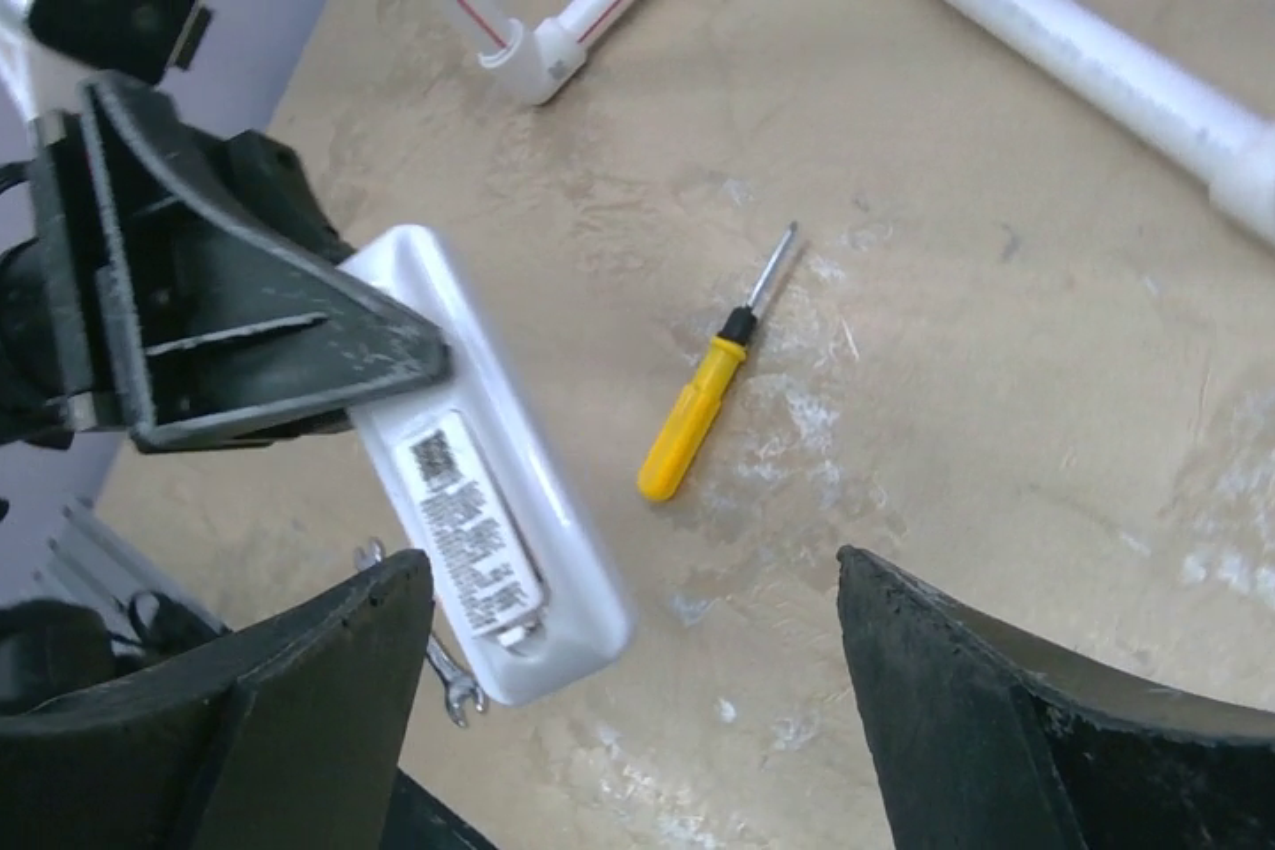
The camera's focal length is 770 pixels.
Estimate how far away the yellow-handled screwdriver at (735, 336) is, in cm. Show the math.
Real size ≈ 14.7 cm
Edges: (648, 499), (794, 228)
Size in the image = √((794 − 648)² + (499 − 228)²) = 308 px
Distance = focal length × real size / size in the image = 770 × 14.7 / 308 = 36.8 cm
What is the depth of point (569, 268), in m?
0.443
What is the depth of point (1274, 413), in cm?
26.0
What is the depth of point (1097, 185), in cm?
30.9
